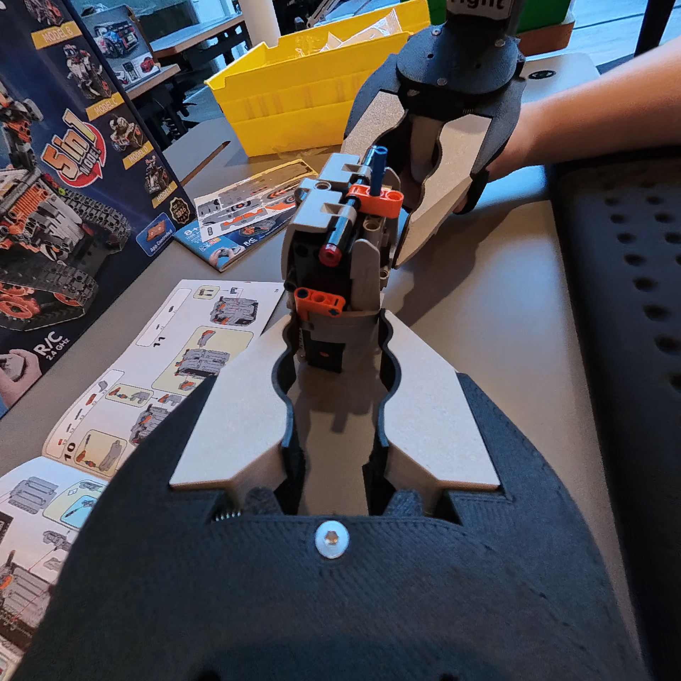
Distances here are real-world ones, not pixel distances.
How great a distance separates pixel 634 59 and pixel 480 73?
0.150 metres

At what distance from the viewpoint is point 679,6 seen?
7.497ft

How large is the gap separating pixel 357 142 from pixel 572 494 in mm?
220

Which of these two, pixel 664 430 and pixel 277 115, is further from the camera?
pixel 277 115

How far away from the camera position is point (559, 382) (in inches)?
6.42

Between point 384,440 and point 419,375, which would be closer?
point 384,440

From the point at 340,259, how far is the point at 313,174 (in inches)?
13.10

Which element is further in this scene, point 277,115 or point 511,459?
point 277,115

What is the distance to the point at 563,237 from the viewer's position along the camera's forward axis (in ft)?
0.729

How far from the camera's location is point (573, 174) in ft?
0.793

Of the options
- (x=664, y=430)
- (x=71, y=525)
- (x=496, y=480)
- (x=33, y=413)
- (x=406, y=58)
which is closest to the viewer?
(x=496, y=480)

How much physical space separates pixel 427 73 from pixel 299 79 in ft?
0.913

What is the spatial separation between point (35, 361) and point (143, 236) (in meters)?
0.161

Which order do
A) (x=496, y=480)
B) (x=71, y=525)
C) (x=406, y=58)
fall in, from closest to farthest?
(x=496, y=480) < (x=71, y=525) < (x=406, y=58)

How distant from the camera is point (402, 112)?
0.176 meters

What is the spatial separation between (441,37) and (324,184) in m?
0.155

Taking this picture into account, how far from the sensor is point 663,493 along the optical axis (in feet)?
0.371

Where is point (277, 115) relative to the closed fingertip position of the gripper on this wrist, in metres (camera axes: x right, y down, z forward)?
(-0.091, -0.309, 0.258)

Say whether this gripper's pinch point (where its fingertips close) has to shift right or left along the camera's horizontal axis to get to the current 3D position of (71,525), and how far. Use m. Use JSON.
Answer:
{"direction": "left", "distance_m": 0.146}

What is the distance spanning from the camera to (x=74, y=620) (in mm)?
45

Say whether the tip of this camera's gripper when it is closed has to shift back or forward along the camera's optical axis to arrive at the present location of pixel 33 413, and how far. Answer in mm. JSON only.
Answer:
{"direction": "forward", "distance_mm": 82}

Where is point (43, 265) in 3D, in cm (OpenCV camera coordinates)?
(-25.7, -6.5, 24.7)

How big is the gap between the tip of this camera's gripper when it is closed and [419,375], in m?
0.070

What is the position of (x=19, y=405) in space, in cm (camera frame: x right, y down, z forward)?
(-27.4, 5.5, 24.4)

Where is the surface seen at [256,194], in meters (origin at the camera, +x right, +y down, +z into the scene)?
(-0.113, -0.196, 0.383)

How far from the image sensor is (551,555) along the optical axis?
2.01 inches

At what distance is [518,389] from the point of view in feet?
0.543
